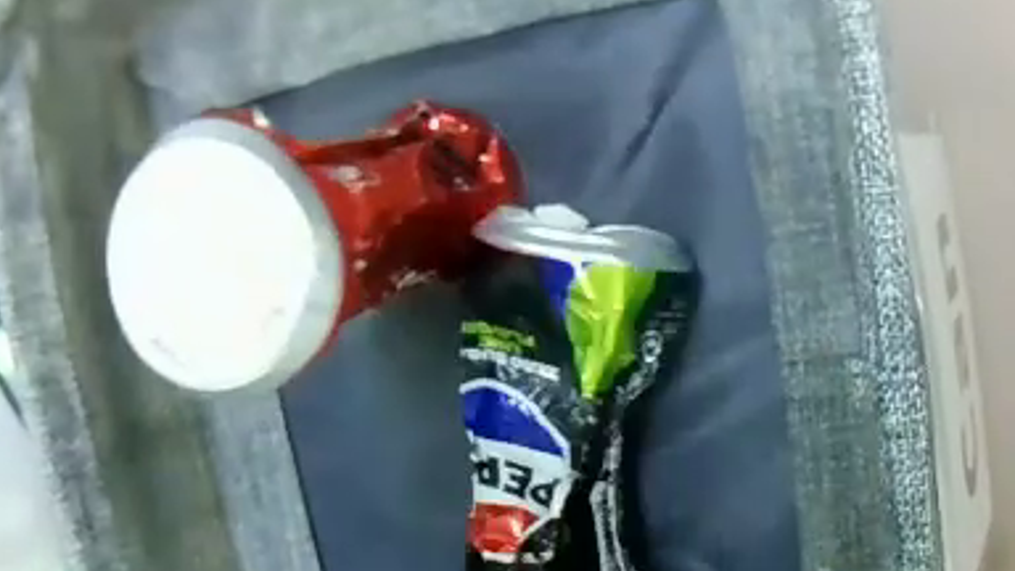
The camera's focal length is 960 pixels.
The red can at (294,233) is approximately 44mm in width.
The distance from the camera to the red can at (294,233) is 160mm.
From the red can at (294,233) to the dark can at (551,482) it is 104mm.
